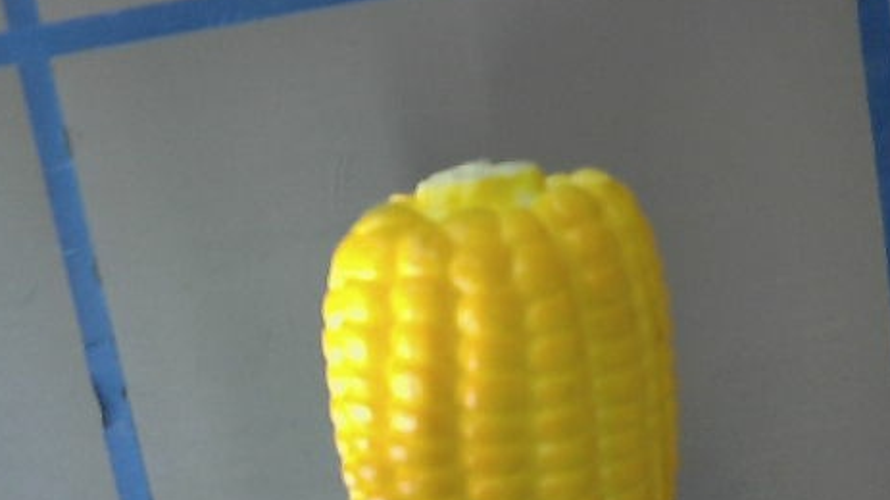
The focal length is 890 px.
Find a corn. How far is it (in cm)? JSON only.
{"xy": [500, 352], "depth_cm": 10.6}
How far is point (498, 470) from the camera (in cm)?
10.9
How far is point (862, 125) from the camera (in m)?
0.236
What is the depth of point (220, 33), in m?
0.235
